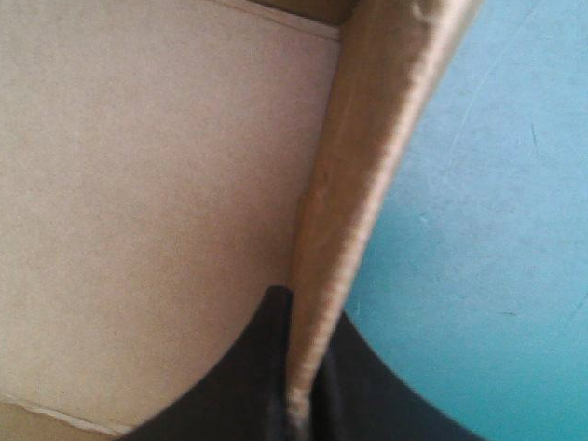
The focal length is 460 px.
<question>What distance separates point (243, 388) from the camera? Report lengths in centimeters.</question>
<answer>7.5 centimeters</answer>
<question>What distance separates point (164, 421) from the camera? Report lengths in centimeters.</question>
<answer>6.5 centimeters</answer>
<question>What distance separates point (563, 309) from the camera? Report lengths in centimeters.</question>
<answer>17.2 centimeters</answer>
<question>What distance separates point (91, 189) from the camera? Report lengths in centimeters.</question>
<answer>16.9 centimeters</answer>
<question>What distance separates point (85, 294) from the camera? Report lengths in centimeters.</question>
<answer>17.8 centimeters</answer>
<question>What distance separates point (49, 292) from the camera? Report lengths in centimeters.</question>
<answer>17.9 centimeters</answer>
